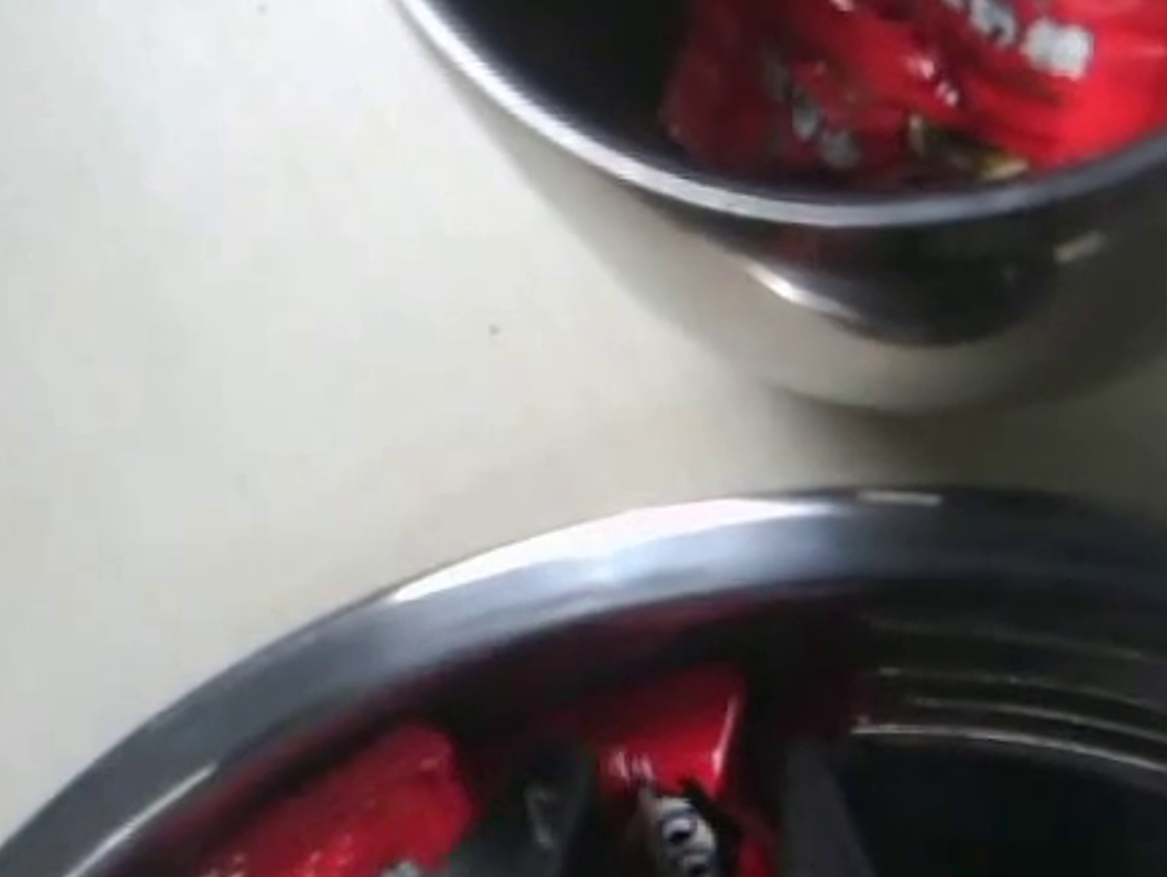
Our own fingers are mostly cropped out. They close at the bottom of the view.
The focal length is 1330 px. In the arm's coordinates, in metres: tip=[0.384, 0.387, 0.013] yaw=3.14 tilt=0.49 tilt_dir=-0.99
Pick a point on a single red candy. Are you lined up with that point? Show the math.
Single red candy: at (685, 867)
Spot straight below the gripper: (695, 839)
Offset right in the image: about 0.001 m
Offset up in the image: about -0.001 m
Image right, in the arm's axes = (cos(yaw), sin(yaw)) = (cos(3.14), sin(3.14)) = (-1.000, 0.002)
Image up, in the arm's axes = (-sin(yaw), cos(yaw)) = (-0.002, -1.000)
Move = offset right * image right + offset up * image up = 0.001 * (-1.000, 0.002) + (-0.001) * (-0.002, -1.000) = (-0.001, 0.001) m
New position = tip + move = (0.384, 0.387) + (-0.001, 0.001) = (0.383, 0.388) m
Distance to move = sqrt((-0.001)^2 + 0.001^2) = 0.001 m
Lined up (within 0.02 m)? 0.001 < 0.02, so yes
